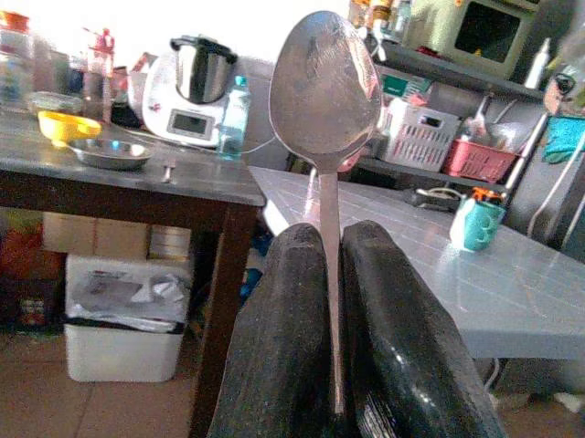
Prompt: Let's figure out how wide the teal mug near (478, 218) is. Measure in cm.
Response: Approximately 8.3 cm.

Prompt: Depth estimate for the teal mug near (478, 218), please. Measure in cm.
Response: Roughly 72.8 cm from the viewpoint.

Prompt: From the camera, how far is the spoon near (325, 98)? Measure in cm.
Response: Somewhere near 12.8 cm.

